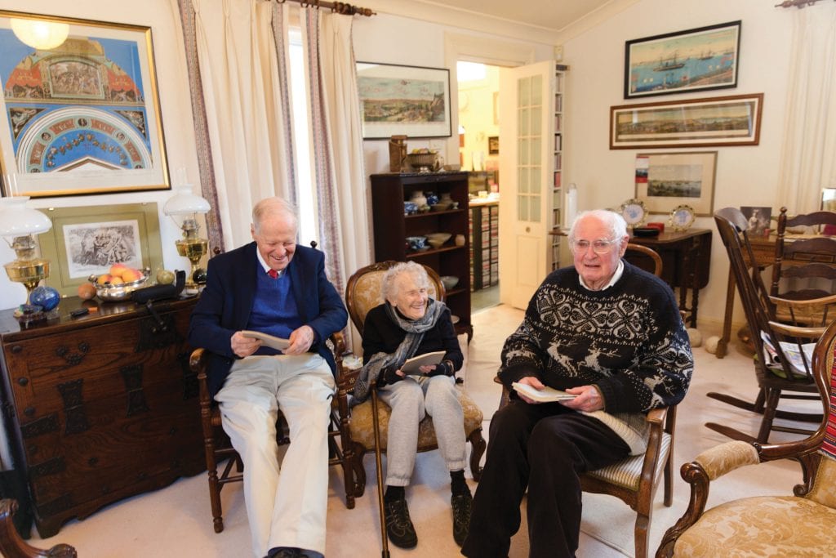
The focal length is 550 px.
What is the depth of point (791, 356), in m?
2.545
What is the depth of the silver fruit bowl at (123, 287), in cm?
242.4
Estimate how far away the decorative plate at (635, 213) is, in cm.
446.9
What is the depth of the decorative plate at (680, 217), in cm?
432.8
